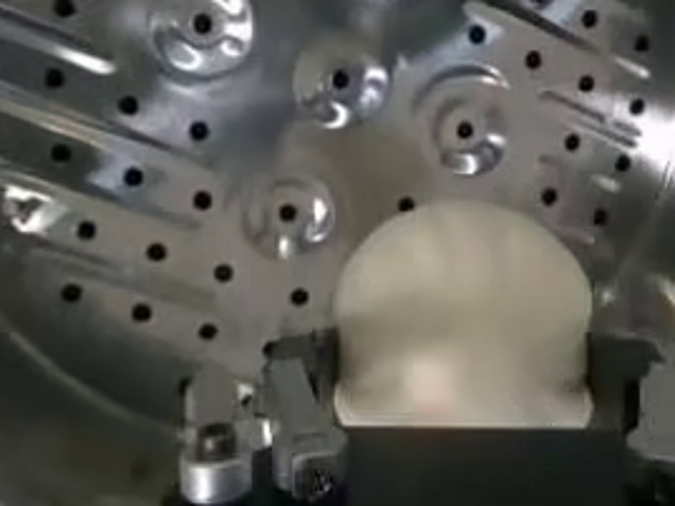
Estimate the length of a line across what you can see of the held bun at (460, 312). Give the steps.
Physical span ≈ 7.3 cm
Endpoints: (336, 312), (590, 312)
Apparent span = 590 - 336 = 254 px
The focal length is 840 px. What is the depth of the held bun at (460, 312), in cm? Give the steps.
Distance from the camera = focal length × physical span / apparent span = 840 × 7.3 / 254 = 24.1 cm
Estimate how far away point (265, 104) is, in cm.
29.1
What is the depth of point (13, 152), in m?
0.274
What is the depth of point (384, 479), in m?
0.152
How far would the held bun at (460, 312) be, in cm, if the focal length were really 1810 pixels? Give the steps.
Distance from the camera = focal length × physical span / apparent span = 1810 × 7.3 / 254 = 52.0 cm
